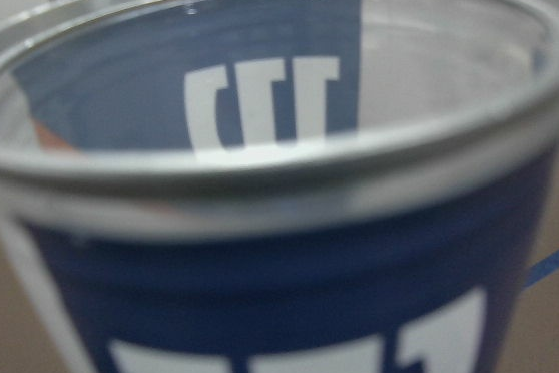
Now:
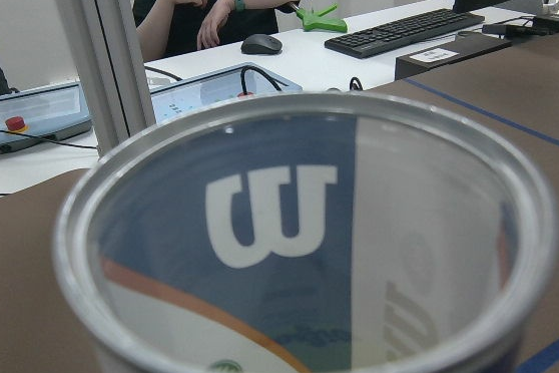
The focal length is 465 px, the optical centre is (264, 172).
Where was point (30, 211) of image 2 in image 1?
hidden
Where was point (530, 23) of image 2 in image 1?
out of view
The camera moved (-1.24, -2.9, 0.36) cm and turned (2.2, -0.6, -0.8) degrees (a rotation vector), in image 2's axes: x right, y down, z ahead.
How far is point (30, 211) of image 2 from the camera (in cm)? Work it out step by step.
Match in image 1: hidden, so can't triangulate
Estimated depth: about 45.6 cm
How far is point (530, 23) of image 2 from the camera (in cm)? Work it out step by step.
Match in image 1: out of view, so can't triangulate
Estimated depth: about 117.1 cm
